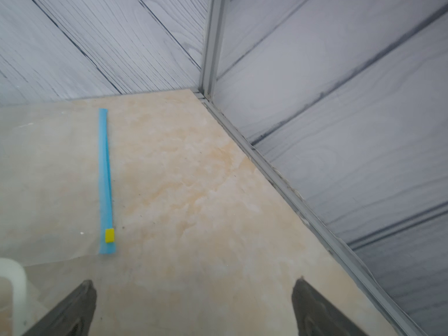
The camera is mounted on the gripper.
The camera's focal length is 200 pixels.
the yellow slider located at (109,235) L-R distance from jaws - 0.087 meters left
jaw tips to the yellow slider located at (109,235) forward along the gripper's axis - 0.085 meters
